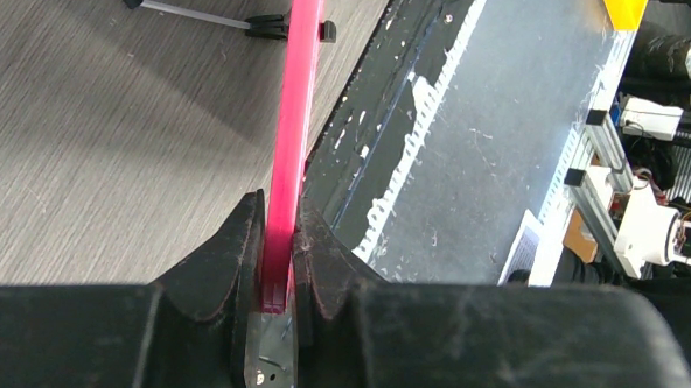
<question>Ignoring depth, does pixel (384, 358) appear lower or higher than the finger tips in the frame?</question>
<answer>Lower.</answer>
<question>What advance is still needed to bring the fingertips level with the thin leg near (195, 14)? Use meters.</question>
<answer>About 0.203m.</answer>
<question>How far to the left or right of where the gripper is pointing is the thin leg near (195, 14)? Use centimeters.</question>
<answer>5.6cm to the left.</answer>
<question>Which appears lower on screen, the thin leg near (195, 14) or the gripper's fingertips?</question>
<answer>The gripper's fingertips.</answer>
